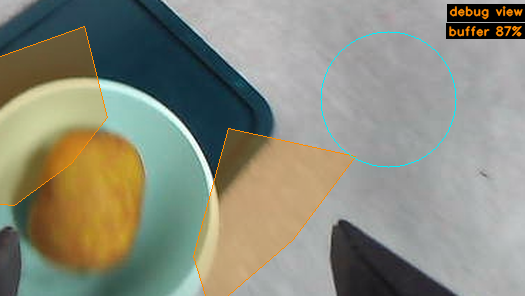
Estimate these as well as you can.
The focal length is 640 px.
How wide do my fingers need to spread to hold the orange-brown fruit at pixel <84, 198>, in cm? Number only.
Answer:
5.2
